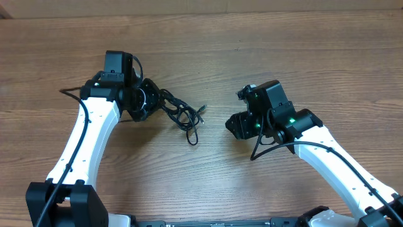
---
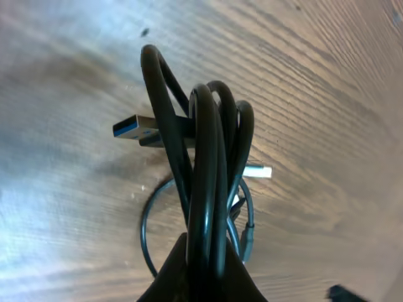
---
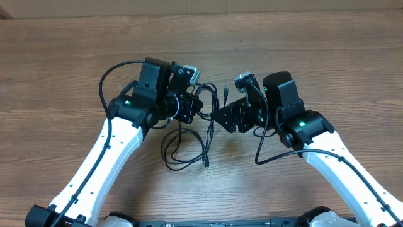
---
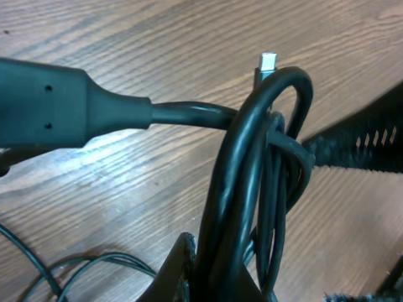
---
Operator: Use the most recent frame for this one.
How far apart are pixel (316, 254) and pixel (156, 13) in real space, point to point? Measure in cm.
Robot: 36.1 centimetres
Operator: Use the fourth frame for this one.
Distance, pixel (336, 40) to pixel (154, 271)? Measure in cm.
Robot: 44.5 centimetres
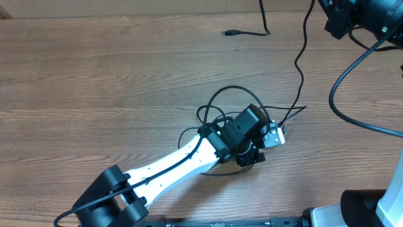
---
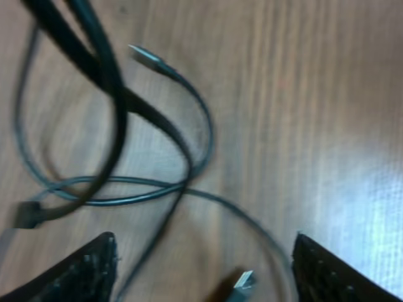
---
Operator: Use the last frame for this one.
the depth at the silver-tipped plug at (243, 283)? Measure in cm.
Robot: 18.6 centimetres
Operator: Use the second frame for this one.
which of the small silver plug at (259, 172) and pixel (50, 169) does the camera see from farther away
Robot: The small silver plug at (259, 172)
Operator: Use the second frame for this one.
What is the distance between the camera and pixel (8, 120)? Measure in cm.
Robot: 17.0 centimetres
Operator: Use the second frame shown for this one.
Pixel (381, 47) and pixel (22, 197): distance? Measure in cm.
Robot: 40.8 centimetres
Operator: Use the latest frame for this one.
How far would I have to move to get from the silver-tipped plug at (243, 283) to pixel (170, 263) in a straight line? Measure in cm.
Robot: 5.3 centimetres
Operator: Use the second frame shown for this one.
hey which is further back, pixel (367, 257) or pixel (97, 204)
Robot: Pixel (367, 257)
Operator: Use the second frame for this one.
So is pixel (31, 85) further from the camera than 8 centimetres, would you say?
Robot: Yes
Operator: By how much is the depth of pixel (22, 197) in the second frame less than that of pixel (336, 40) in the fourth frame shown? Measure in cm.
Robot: 25.6 centimetres
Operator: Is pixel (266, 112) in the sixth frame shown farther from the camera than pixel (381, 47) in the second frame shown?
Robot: No
